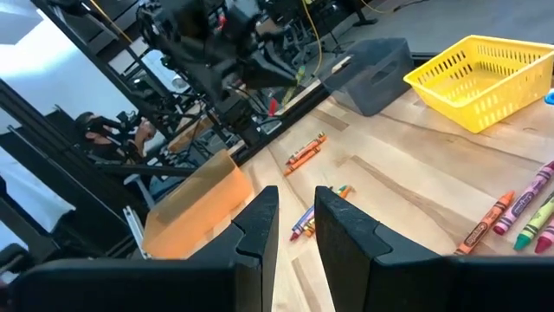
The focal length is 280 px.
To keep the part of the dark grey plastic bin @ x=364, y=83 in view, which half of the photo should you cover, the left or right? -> Left
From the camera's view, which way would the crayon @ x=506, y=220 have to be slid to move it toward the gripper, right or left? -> Left
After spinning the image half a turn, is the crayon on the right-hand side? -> No
